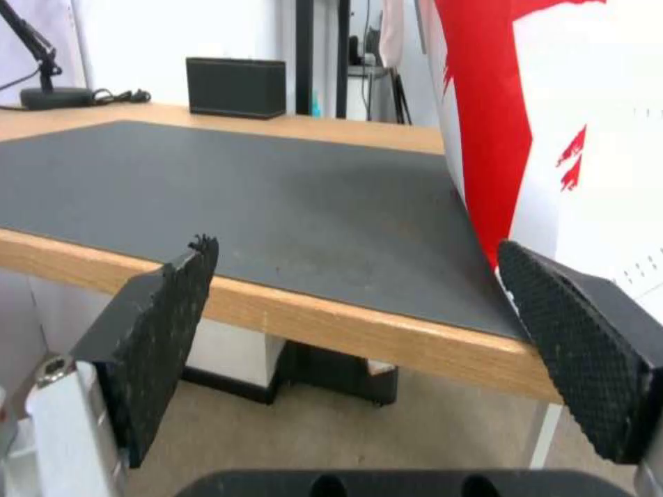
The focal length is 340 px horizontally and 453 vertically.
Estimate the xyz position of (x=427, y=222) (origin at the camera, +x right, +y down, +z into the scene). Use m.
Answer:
(0.096, -0.020, 0.337)

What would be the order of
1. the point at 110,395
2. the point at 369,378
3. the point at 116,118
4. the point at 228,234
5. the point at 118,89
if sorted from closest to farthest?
the point at 110,395 → the point at 228,234 → the point at 116,118 → the point at 118,89 → the point at 369,378

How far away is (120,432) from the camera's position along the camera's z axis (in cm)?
7.5

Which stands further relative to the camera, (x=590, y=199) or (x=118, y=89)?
(x=118, y=89)

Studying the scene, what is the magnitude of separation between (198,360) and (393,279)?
1.152 meters

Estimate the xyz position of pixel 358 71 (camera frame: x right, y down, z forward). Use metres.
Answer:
(0.150, -0.754, 1.910)

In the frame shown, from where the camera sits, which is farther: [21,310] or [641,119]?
[21,310]

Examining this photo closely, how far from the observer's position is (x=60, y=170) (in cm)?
43.0

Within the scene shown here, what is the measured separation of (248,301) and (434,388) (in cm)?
117.4

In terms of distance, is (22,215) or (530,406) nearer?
(22,215)

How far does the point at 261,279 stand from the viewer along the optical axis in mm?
249

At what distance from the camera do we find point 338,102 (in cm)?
155.3

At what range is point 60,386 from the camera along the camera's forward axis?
0.215 feet

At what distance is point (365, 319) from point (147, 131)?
57.8 cm

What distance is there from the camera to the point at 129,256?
0.272 metres

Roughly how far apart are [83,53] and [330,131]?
32.28 inches

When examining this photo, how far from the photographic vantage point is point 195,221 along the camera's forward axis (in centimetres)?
32.5

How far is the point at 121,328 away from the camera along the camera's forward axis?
0.079 metres

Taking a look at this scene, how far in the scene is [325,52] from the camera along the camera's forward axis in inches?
50.29

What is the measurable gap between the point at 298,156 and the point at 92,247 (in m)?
0.294

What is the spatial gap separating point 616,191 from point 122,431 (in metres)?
0.240

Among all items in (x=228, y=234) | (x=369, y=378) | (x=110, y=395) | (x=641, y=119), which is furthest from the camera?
(x=369, y=378)

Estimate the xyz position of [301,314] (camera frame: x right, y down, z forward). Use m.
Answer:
(-0.021, 0.034, 0.235)
